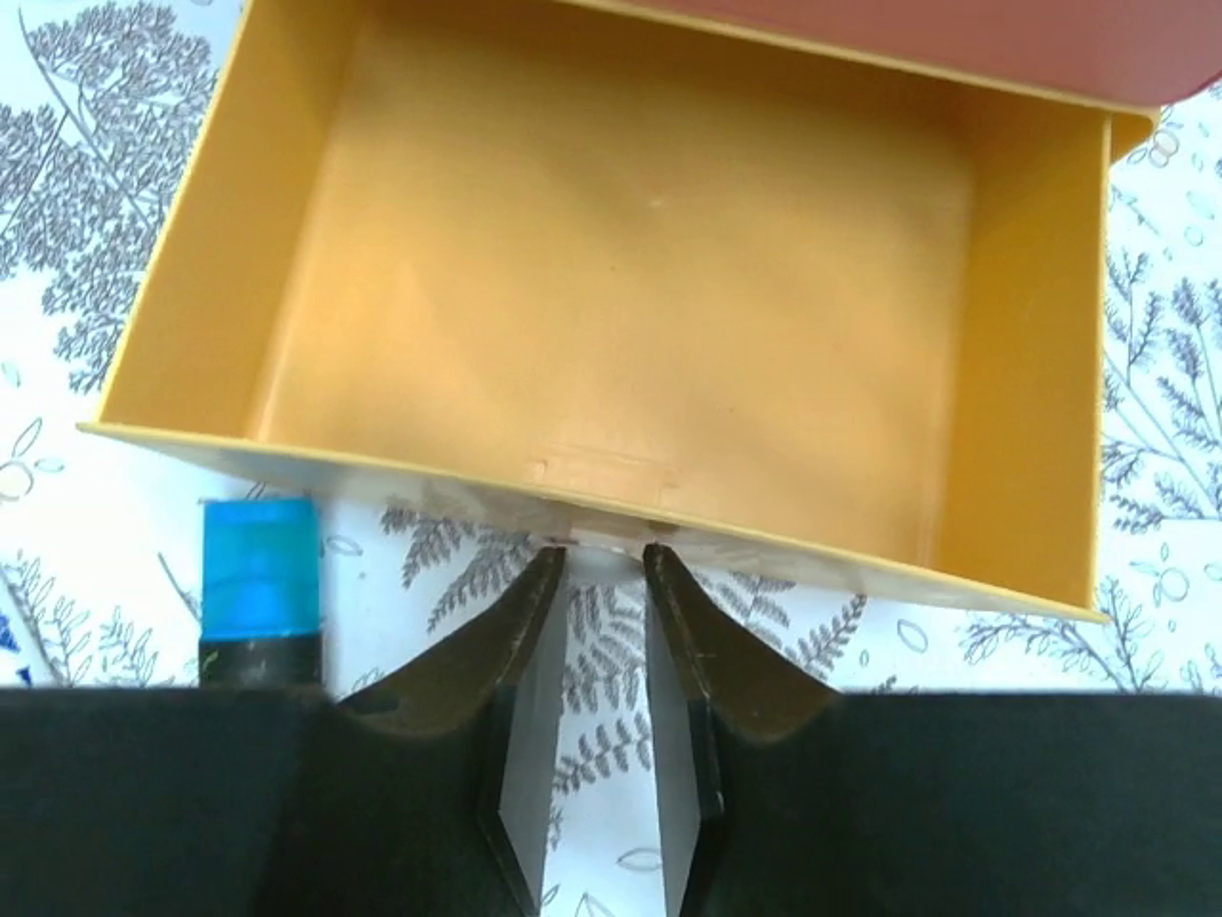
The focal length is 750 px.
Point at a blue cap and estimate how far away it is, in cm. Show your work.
Pixel: (260, 543)
Edge pixels: (260, 501), (260, 637)
Size in pixels = 637 - 501 = 136 px
Actual size ≈ 3.2 cm
Depth = focal length * actual size / size in pixels = 750 * 3.2 / 136 = 17.6 cm
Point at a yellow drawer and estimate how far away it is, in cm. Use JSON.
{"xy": [548, 268], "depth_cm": 20.4}
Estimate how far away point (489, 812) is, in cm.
6.9
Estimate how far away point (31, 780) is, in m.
0.031
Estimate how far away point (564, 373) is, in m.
0.200
